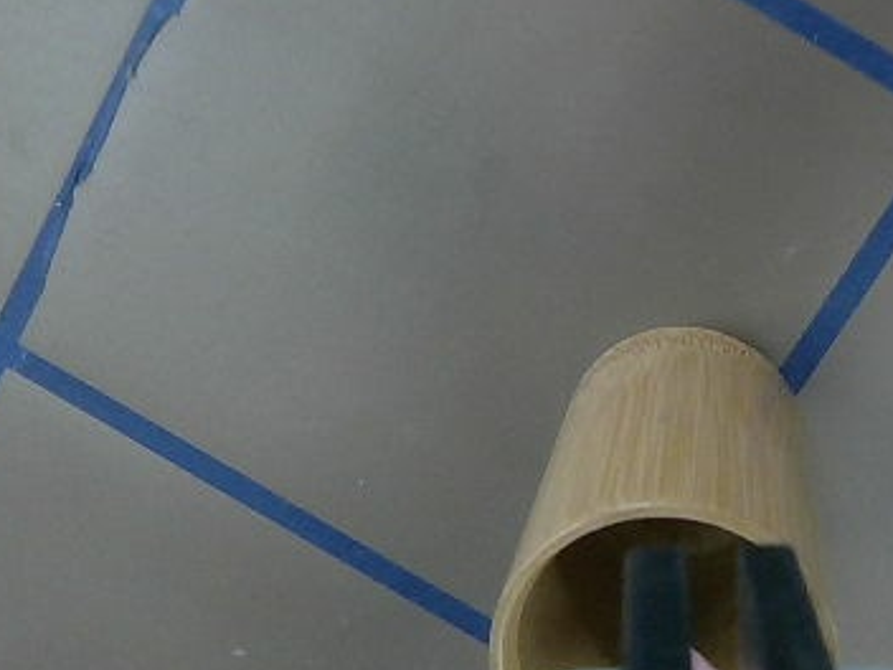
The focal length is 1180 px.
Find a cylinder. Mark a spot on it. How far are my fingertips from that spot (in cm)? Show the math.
Where the fingertips would meet: at (708, 618), depth ≈ 16.0 cm
Cylinder: at (681, 432), depth ≈ 30.4 cm
Forward = object depth - fingertip depth = 30.4 - 16.0 = 14.4 cm
Right of the fingertips ≈ 0.4 cm
Down from the fingertips ≈ 0.4 cm
Total distance = sqrt(forward^2 + right^2 + down^2) = sqrt(14.4^2 + 0.4^2 + 0.4^2) = 14.4 cm
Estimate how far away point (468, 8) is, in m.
0.373
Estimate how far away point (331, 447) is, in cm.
40.8
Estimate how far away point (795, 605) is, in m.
0.140
